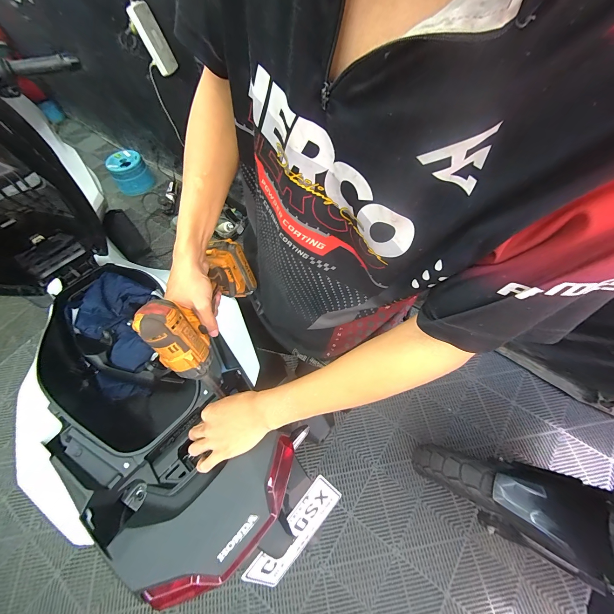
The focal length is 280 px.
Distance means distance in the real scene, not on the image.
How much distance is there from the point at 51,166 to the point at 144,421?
23.49 inches

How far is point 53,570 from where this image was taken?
3.404ft

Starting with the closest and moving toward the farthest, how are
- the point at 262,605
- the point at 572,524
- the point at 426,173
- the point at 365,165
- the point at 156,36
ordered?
the point at 426,173 < the point at 365,165 < the point at 572,524 < the point at 262,605 < the point at 156,36

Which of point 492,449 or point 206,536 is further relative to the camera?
point 492,449

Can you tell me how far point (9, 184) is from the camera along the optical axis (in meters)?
0.480

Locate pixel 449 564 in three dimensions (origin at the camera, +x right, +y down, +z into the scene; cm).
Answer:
(51.8, 93.9, 100.8)

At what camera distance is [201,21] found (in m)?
0.297

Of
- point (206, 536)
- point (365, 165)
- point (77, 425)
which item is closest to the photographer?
point (365, 165)

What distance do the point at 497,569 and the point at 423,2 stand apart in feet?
5.078

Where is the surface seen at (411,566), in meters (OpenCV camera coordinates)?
(0.383, 0.950, 1.014)

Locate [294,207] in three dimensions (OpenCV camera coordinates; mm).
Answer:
(-13, -107, 297)

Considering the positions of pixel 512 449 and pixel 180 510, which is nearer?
pixel 180 510

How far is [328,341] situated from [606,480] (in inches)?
58.77

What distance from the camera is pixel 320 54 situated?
0.631 ft

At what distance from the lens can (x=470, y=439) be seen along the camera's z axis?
121.4 centimetres

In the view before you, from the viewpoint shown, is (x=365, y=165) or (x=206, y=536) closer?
(x=365, y=165)

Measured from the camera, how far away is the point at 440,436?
122.6 cm

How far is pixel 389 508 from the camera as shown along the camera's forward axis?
110.1cm

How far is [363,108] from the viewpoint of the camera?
0.192 meters

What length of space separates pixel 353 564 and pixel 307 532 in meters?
0.599

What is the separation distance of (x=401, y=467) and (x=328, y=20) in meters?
1.368

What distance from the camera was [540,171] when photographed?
0.519 ft

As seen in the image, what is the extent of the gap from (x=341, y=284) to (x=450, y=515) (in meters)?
1.229
